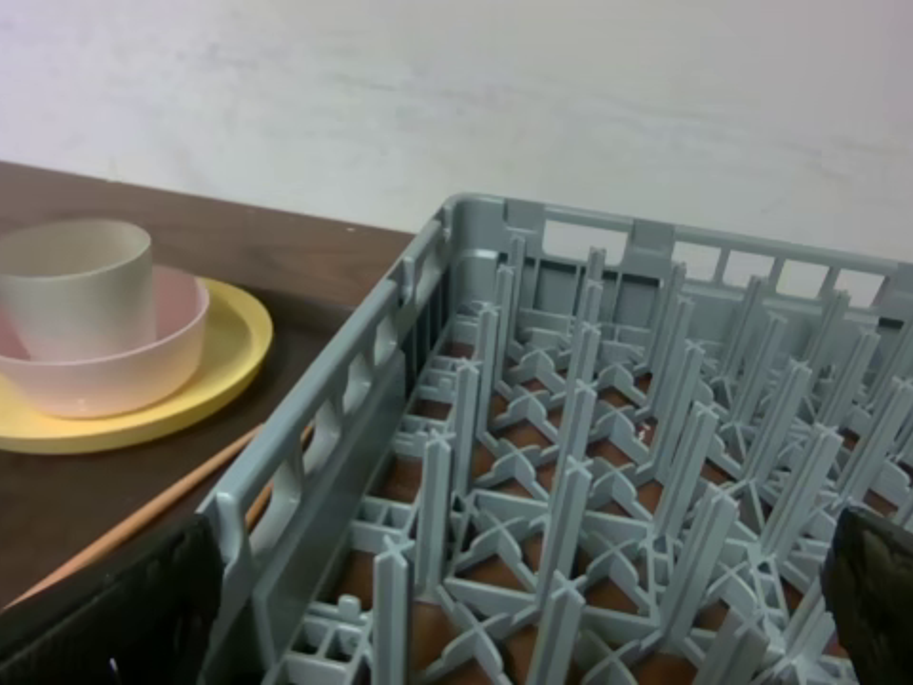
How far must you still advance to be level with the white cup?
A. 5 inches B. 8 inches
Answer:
B
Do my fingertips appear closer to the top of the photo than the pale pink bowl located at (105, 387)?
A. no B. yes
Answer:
A
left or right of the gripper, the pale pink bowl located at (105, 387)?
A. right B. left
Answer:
B
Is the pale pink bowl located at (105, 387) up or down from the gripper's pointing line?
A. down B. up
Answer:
A
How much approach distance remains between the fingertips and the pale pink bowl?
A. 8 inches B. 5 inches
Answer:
A
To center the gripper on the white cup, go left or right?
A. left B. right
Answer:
A
